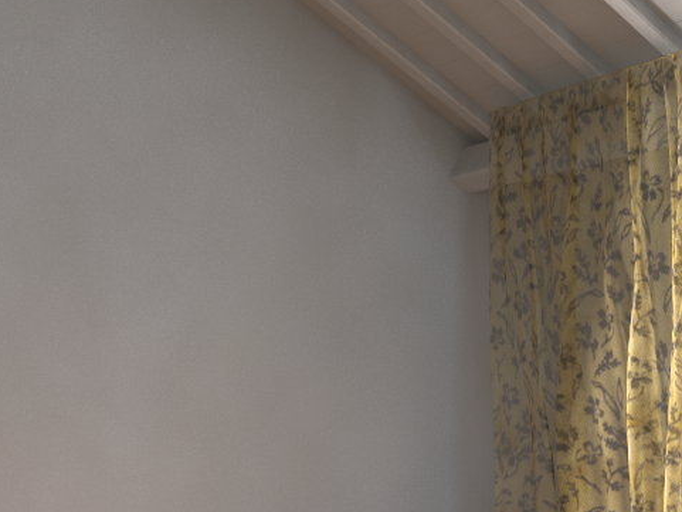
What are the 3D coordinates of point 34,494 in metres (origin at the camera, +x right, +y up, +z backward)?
(-1.19, -0.93, -4.91)

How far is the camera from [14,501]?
191 inches

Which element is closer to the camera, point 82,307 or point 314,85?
point 82,307

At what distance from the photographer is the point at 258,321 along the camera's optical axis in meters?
5.50

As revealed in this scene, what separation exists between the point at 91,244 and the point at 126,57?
81 cm

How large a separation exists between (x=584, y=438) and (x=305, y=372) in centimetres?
1753

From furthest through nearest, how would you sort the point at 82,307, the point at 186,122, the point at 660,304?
the point at 660,304, the point at 186,122, the point at 82,307

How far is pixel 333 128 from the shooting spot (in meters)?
5.81

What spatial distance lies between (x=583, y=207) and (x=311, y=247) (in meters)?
10.6

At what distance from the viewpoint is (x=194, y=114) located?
5451mm

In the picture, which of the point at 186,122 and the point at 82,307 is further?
the point at 186,122

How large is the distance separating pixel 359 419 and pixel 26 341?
1580mm

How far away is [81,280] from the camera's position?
510cm

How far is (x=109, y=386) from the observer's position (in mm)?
5115

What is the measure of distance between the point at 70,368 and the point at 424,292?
1.78 m

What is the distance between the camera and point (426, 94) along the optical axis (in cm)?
605

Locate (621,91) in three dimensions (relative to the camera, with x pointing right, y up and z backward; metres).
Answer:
(3.19, 1.87, -14.29)

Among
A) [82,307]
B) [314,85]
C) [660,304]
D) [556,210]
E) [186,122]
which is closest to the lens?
[82,307]

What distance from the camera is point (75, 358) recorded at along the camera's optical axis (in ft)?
16.6

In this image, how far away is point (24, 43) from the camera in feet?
16.7

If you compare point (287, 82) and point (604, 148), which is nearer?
point (287, 82)

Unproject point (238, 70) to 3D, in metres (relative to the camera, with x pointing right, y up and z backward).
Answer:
(-0.45, 0.81, -5.58)

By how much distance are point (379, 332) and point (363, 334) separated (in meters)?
0.09
